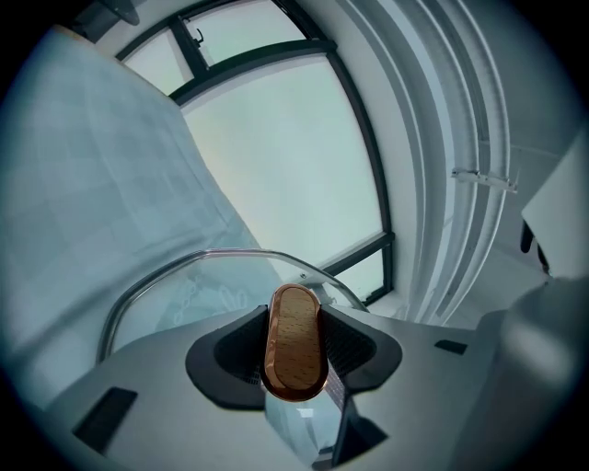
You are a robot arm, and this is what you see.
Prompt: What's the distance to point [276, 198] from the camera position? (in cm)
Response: about 92.7 centimetres

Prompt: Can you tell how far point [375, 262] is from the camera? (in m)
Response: about 1.360 metres

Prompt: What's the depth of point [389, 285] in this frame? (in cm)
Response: about 155.8 centimetres

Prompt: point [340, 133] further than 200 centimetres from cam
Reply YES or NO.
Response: NO

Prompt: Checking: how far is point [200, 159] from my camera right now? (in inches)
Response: about 17.2 inches

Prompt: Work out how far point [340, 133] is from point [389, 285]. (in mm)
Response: about 1812 millimetres

